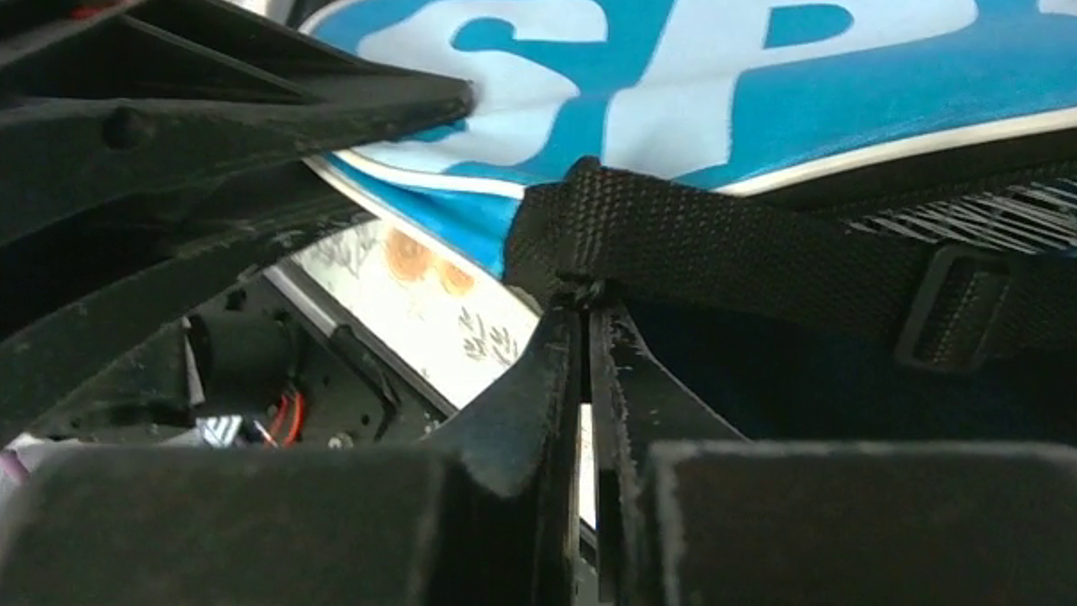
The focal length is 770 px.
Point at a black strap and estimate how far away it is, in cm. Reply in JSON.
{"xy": [685, 245], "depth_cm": 13.0}
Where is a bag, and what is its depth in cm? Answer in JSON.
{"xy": [963, 163], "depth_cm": 13.4}
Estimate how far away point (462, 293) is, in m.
0.42
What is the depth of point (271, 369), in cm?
44.5
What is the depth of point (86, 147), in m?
0.14
